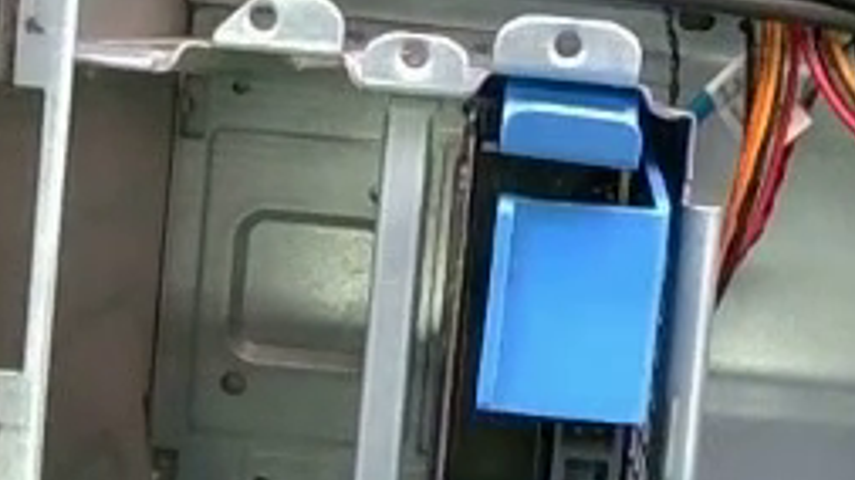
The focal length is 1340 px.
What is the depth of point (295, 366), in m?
0.31
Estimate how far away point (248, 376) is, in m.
0.31
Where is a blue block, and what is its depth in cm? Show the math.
Location: (579, 272)
Edge pixels: (562, 417), (585, 205)
Size in the image = √((585 - 562)² + (417 - 205)²) = 213 px
True size ≈ 2.6 cm
Distance = focal length · true size / size in the image = 1340 · 2.6 / 213 = 16.4 cm
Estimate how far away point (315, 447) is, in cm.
31.4
